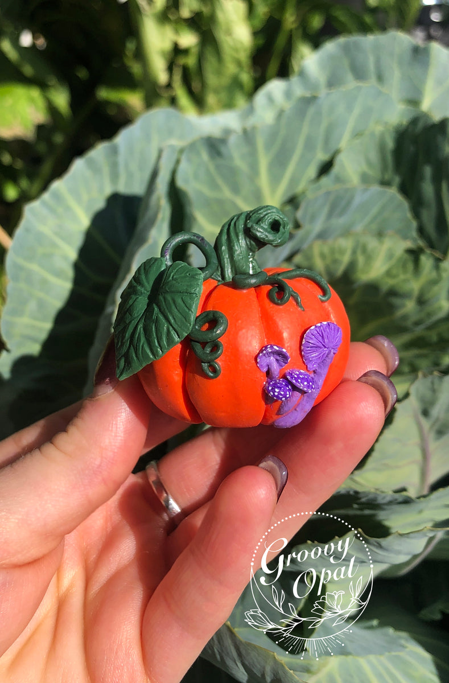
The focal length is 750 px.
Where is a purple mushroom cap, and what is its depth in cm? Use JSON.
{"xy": [320, 344], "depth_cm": 16.2}
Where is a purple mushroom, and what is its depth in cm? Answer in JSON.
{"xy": [295, 379], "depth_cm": 16.0}
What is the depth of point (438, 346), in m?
0.217
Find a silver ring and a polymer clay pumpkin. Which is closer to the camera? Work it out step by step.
Silver ring: pixel (163, 493), depth ≈ 20.7 cm
Polymer clay pumpkin: pixel (233, 331), depth ≈ 16.1 cm
Comparison: 16.1 < 20.7
Closer to the camera: polymer clay pumpkin
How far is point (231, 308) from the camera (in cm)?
16.3
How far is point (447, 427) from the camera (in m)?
0.192
